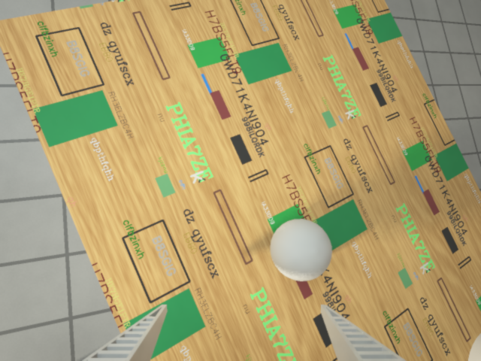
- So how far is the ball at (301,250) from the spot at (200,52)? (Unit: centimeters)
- 18.8cm.
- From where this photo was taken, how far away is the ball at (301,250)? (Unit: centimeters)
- 19.1cm.
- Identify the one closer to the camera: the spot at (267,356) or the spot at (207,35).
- The spot at (267,356).
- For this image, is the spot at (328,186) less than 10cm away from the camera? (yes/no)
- No.
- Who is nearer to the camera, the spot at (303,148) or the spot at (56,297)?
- The spot at (56,297).
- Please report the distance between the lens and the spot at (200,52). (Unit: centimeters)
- 24.5cm.
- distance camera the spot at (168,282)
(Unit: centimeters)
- 20.5cm.
